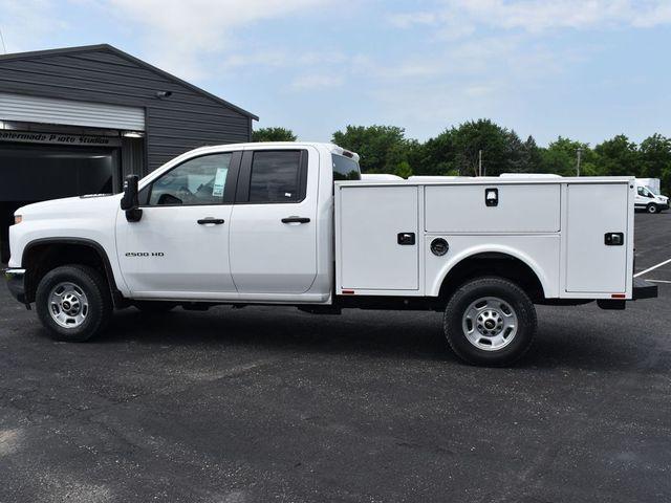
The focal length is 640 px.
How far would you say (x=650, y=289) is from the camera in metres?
5.61

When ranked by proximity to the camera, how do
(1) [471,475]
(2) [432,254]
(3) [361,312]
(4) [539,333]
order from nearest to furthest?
(1) [471,475]
(2) [432,254]
(4) [539,333]
(3) [361,312]

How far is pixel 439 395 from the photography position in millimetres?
4980

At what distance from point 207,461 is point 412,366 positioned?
2552mm

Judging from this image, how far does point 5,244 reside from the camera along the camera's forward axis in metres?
18.2

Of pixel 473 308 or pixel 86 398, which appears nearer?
pixel 86 398

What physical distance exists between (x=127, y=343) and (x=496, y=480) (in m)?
4.48

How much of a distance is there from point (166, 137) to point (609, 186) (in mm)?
13242

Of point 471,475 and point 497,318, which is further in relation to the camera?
point 497,318

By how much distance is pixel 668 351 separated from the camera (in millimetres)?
6418

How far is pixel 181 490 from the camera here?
337 centimetres

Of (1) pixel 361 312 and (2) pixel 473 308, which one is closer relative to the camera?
(2) pixel 473 308

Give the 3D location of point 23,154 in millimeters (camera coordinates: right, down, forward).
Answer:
(-8481, -2637, 17500)

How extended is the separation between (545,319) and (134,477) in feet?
19.4

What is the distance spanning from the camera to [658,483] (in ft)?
11.3

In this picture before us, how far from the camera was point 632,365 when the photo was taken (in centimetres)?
591

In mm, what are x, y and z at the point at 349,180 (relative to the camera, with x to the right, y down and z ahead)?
(135, -675, 6137)

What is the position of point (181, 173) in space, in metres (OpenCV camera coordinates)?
(-1.54, -0.79, 6.47)

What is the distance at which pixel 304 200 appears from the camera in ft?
19.8

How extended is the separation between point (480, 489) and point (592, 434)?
3.96 ft

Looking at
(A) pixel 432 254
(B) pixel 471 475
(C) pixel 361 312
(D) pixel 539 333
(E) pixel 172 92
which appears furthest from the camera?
(E) pixel 172 92

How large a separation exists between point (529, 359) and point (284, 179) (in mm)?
2895

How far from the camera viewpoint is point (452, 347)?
580 centimetres
